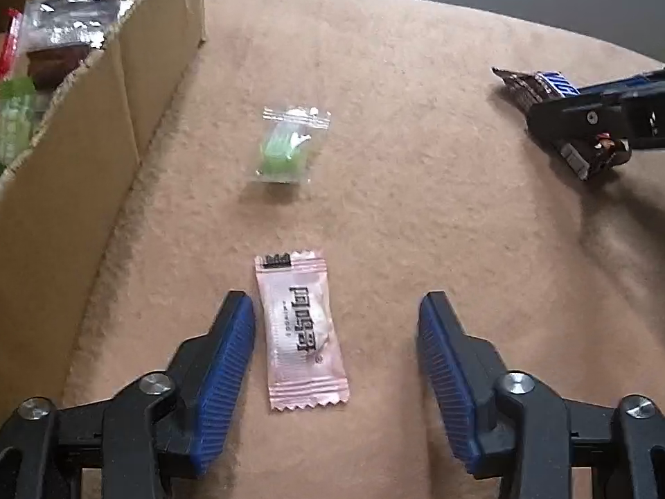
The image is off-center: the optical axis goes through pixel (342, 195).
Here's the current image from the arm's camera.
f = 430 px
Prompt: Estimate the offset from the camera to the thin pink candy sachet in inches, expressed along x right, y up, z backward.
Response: (-0.4, -1.8, -4.6)

